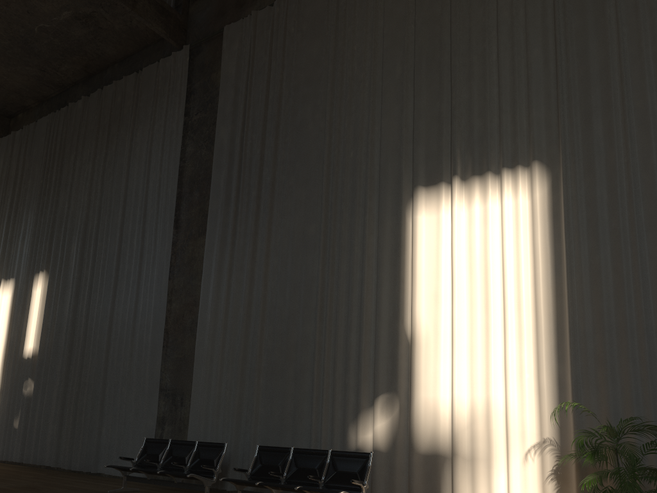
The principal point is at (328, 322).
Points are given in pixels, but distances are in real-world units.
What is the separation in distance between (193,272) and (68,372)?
3.86 meters

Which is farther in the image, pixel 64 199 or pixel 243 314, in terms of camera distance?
pixel 64 199

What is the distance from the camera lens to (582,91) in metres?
6.84

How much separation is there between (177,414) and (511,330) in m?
6.08

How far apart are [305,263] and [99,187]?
634 centimetres

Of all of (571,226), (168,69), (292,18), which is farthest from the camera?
(168,69)

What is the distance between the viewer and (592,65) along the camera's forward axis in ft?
22.3

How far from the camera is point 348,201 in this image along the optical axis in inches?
337

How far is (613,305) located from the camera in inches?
245

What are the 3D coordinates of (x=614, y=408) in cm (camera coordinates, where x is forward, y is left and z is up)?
(602, -305, -92)

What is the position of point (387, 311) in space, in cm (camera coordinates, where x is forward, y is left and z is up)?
(781, -81, 16)

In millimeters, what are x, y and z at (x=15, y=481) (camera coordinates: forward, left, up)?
(9481, 5270, -2672)

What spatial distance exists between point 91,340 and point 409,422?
24.2 ft

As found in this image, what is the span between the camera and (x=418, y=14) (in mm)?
8378

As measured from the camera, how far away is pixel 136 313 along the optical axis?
1096 centimetres

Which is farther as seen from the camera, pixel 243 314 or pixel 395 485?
pixel 243 314

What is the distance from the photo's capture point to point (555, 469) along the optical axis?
20.6 ft

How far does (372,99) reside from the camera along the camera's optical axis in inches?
338

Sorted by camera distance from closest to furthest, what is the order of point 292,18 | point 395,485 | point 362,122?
point 395,485 → point 362,122 → point 292,18

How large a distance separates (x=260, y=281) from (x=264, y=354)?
119 centimetres

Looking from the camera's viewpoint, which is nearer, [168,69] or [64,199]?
[168,69]

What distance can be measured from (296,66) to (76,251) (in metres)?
6.45

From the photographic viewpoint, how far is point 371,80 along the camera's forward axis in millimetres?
8636
